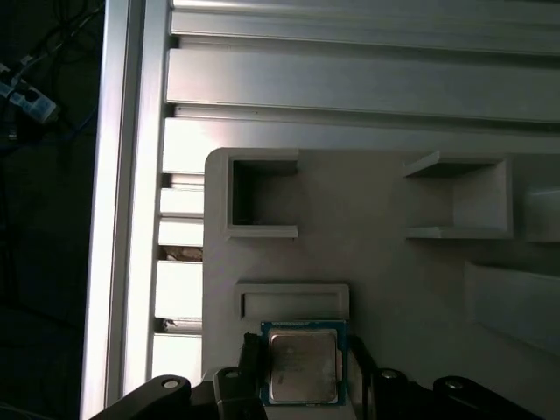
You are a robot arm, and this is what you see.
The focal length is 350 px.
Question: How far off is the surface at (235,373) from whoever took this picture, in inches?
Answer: 4.4 in

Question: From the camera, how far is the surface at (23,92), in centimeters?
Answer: 99.4 cm

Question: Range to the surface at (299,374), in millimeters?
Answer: 145 mm

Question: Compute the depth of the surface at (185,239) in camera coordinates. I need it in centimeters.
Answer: 19.2 cm

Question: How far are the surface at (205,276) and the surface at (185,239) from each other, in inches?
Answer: 1.0 in

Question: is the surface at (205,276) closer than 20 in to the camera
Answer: yes

